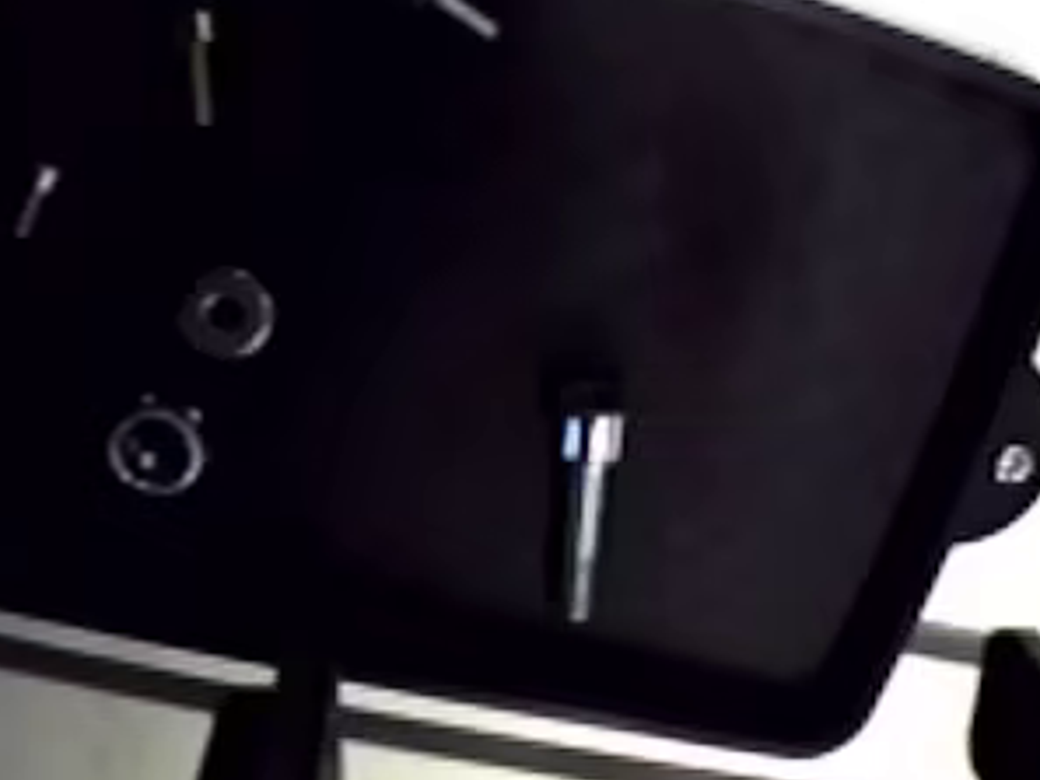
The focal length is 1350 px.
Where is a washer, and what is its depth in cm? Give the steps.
Pixel: (232, 306)
Edges: (188, 294), (272, 336)
Size in the image = sqrt((272 - 188)^2 + (336 - 294)^2) = 94 px
Physical size: about 1.8 cm
Distance from the camera = focal length * physical size / size in the image = 1350 * 1.8 / 94 = 25.9 cm
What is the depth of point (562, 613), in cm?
27.5
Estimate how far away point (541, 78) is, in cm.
22.6
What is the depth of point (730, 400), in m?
0.256
